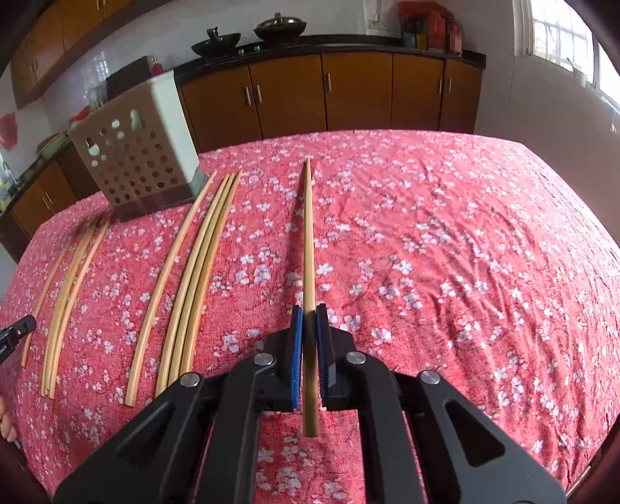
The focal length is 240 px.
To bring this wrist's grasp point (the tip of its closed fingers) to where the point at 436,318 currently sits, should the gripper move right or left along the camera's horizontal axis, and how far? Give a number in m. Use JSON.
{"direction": "right", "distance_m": 0.080}

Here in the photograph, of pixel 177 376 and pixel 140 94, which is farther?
pixel 140 94

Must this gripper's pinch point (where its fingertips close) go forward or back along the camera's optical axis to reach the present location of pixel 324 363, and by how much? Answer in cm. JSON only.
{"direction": "back", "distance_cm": 5.7}

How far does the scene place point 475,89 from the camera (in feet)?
3.602

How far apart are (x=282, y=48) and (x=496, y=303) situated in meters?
1.474

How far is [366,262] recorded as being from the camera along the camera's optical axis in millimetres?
169

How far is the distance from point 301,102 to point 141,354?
4.527 ft

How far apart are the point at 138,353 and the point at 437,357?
0.196 m

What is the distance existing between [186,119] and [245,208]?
1283mm

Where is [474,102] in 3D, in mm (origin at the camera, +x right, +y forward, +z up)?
(1199, 1174, 1092)

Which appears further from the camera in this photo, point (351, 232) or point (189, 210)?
point (189, 210)

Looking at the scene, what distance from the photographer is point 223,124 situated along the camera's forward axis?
1.166 m

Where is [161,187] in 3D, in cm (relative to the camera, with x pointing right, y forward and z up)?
(-16.7, 22.5, 7.3)

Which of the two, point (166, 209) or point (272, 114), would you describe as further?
point (272, 114)

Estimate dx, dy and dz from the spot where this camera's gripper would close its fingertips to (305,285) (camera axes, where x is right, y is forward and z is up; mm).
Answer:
(-3, 9, 17)

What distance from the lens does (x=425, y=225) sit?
191mm

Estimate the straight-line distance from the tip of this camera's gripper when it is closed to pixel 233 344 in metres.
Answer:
0.053

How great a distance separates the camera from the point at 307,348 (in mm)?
107

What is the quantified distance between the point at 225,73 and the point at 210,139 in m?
0.415

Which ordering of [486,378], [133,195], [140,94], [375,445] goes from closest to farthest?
[375,445] → [486,378] → [140,94] → [133,195]

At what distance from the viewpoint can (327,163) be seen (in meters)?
0.271

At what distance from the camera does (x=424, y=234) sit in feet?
0.600

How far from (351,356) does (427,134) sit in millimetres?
394

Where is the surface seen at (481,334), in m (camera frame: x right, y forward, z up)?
(0.112, 0.120, -0.054)

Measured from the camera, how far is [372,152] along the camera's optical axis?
0.285 m

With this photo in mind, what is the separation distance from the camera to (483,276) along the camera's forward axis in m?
0.148

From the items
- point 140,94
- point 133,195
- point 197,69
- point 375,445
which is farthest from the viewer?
point 197,69
